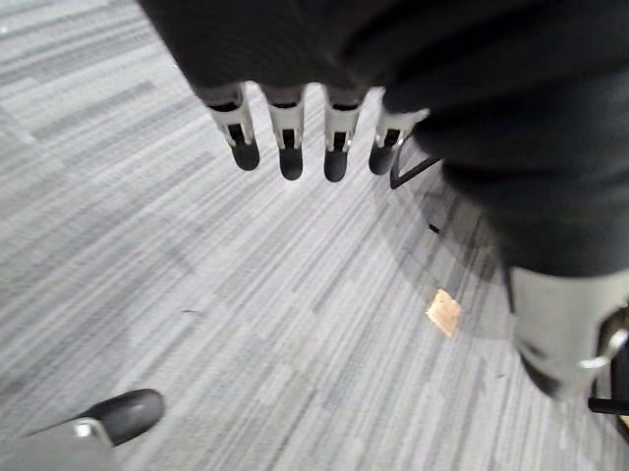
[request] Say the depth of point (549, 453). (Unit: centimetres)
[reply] Roughly 86.8 centimetres from the viewpoint.
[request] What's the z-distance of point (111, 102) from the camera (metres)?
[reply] 0.545 metres, roughly.
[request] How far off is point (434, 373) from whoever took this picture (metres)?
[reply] Looks like 0.742 metres.
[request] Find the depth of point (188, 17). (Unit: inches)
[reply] About 2.6 inches.
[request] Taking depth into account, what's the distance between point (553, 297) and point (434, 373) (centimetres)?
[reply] Straight line: 75.6 centimetres.
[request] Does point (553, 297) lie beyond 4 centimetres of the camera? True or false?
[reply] true
